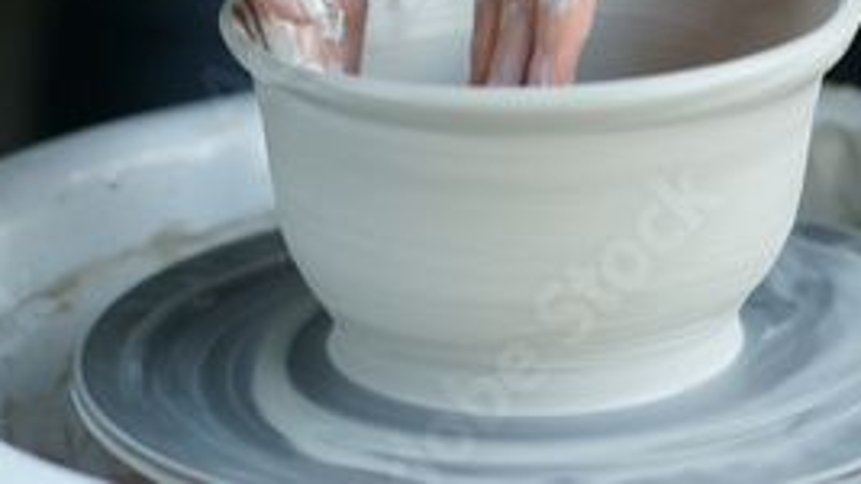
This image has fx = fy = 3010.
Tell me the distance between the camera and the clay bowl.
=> roughly 86.3cm
